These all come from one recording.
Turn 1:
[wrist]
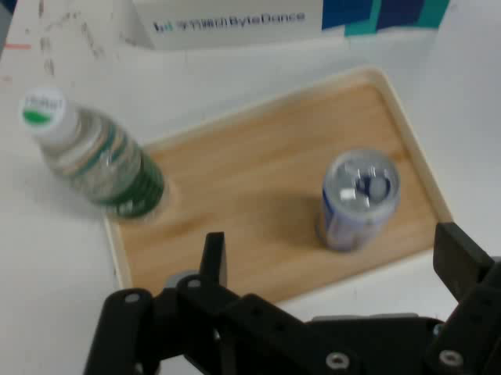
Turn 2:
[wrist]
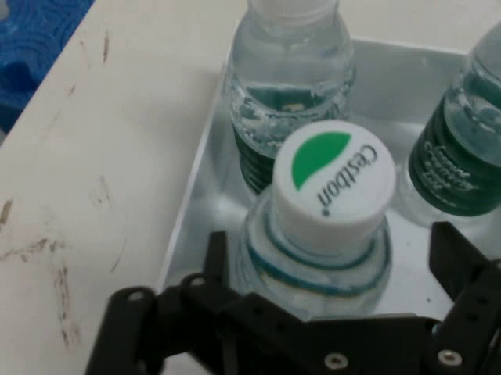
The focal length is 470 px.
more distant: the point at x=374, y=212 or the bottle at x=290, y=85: The bottle at x=290, y=85
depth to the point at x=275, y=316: 11.0 cm
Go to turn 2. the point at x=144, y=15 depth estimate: 39.3 cm
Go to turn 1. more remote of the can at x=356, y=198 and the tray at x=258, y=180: The tray
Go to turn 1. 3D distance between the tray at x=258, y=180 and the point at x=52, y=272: 21.3 cm
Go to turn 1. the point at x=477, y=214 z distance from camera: 42.3 cm
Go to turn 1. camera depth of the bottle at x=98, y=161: 33.1 cm
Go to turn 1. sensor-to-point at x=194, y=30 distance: 47.8 cm
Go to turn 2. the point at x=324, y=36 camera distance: 17.4 cm
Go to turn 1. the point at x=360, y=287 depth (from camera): 40.9 cm
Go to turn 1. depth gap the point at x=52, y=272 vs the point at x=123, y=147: 10.0 cm
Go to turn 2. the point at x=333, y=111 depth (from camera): 20.8 cm
